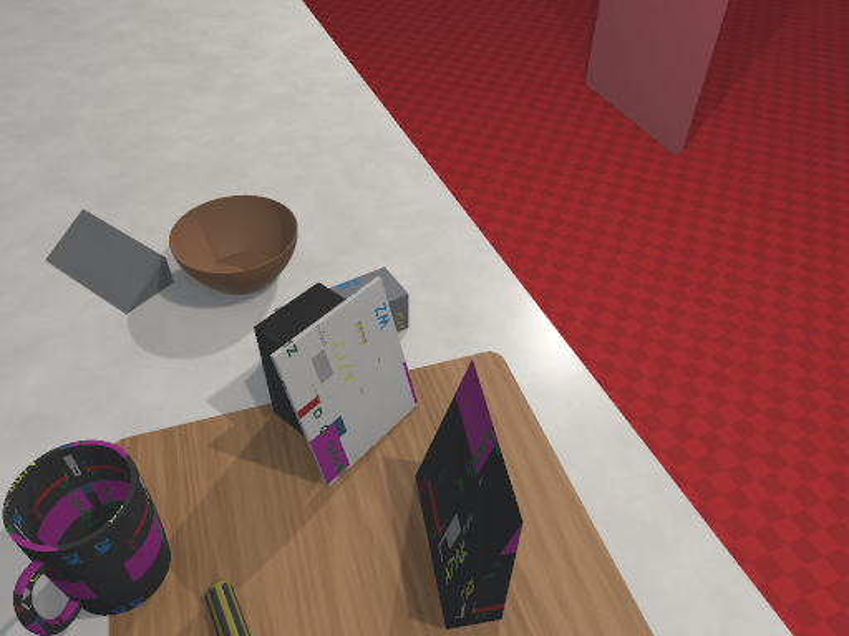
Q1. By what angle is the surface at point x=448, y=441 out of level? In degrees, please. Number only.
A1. 74

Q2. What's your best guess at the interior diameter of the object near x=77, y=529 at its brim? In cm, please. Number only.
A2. 7.3

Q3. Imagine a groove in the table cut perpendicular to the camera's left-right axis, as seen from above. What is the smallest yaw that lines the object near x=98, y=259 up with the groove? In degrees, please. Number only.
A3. 54

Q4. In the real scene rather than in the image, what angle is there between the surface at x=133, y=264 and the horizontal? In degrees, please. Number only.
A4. 29

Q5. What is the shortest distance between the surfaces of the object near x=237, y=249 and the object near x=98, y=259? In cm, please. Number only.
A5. 1.3

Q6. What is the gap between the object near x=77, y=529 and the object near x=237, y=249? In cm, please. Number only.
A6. 22.9

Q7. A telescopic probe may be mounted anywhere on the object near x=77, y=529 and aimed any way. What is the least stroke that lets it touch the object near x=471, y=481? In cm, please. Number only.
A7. 19.2

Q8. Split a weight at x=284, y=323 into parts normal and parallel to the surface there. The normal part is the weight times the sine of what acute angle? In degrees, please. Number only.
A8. 90

